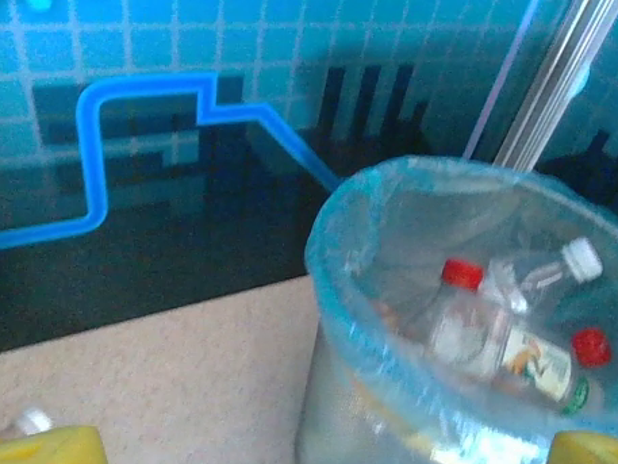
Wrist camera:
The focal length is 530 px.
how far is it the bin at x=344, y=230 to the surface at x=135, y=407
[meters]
0.315 meters
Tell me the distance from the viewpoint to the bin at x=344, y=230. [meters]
0.365 meters
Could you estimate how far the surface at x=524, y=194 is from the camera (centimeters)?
44.3 centimeters
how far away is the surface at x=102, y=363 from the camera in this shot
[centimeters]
56.1 centimeters
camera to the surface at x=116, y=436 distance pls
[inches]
19.8 inches
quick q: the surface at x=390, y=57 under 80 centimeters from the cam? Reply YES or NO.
YES
